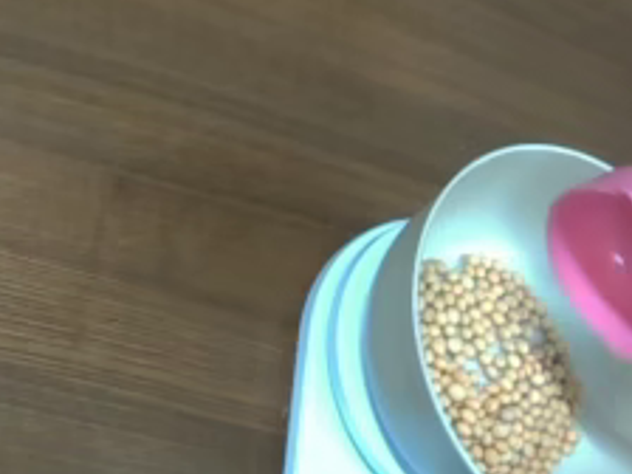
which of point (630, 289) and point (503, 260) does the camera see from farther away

My answer is point (503, 260).

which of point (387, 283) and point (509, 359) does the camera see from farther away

My answer is point (509, 359).

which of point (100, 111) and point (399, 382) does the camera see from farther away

My answer is point (100, 111).

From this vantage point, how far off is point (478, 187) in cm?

It's about 41.4 cm away.

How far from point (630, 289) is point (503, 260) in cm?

Close to 9.8 cm.

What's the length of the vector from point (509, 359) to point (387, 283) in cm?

The distance is about 9.7 cm.

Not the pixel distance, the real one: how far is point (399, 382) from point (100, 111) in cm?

18.8 cm or so.

